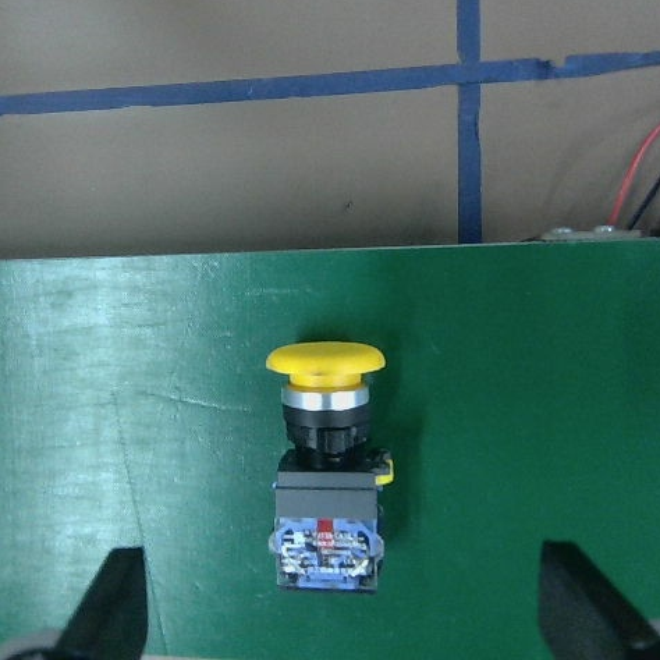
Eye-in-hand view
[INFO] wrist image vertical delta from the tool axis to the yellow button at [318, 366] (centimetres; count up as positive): 3.9
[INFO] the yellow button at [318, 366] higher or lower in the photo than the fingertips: higher
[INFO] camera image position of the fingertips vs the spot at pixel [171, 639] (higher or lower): higher
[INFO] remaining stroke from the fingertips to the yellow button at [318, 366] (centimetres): 5.5
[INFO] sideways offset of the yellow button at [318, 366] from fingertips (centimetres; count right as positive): -0.3
